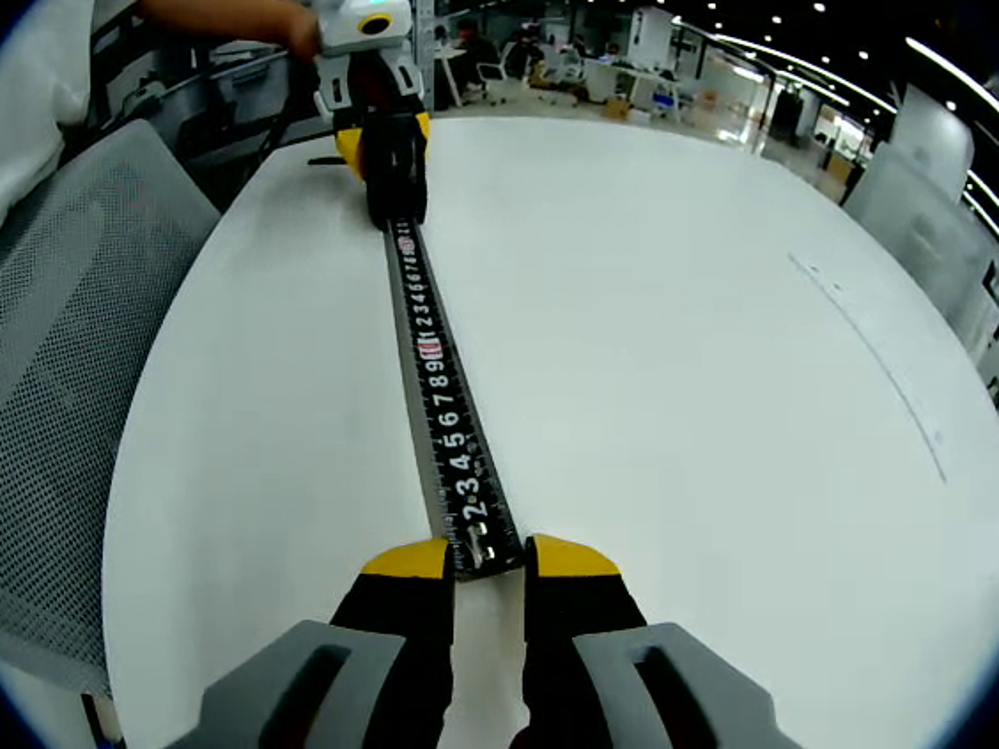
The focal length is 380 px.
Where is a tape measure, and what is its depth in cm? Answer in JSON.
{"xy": [457, 468], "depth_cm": 13.4}
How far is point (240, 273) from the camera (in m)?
0.231
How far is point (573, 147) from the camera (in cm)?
41.7
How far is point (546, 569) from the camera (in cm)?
8.5
